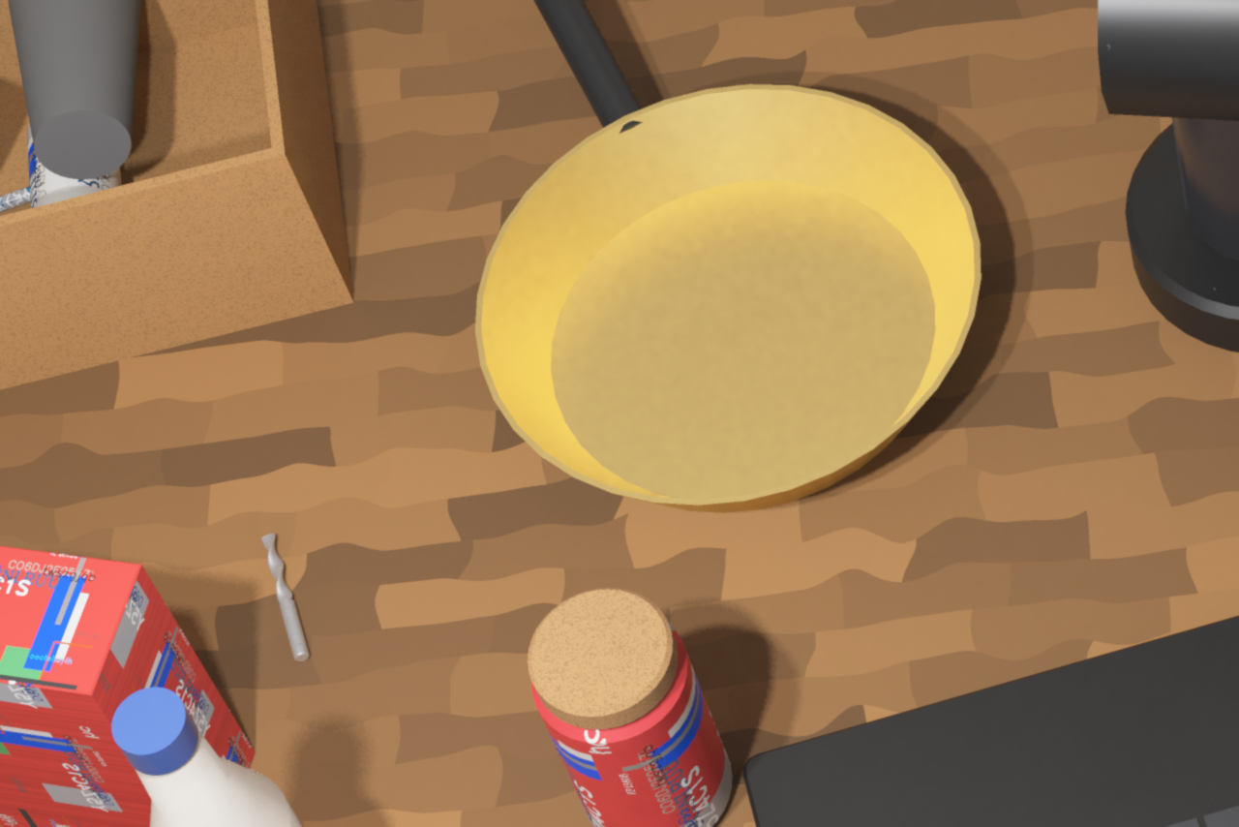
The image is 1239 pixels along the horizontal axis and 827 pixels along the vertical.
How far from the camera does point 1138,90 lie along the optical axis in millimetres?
1609

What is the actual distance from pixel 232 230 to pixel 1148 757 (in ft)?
1.67

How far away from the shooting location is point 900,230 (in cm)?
180.8

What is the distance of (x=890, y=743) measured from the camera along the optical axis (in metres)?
1.65

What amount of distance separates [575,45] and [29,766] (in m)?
0.46

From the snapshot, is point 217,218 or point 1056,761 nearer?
point 1056,761

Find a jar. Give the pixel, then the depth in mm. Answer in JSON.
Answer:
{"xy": [627, 713], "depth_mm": 1555}

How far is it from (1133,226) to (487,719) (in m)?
0.37

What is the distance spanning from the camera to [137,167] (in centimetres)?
193.6

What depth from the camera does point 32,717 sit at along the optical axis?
5.237 feet

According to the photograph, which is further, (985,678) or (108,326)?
(108,326)

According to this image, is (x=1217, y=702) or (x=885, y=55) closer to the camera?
(x=1217, y=702)

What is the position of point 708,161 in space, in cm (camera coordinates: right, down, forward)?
(4.3, -12.3, 184.2)

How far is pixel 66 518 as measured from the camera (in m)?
1.82

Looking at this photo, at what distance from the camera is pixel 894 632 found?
1.69 m

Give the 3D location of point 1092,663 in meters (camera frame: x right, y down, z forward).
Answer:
(0.206, 0.109, 1.646)

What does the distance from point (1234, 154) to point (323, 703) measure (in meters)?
0.48

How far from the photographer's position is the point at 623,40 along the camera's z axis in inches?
75.52
